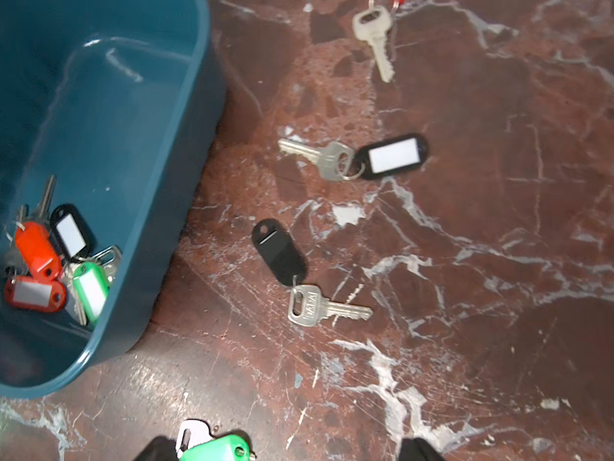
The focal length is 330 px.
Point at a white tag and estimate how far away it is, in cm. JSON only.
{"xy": [393, 156], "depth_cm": 21.6}
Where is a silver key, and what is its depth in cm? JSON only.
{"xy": [318, 307], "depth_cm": 21.6}
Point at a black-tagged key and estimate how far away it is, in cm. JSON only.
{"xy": [273, 242], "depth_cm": 22.6}
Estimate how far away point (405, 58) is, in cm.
22.8
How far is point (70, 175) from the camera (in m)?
0.254
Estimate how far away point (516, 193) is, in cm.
20.7
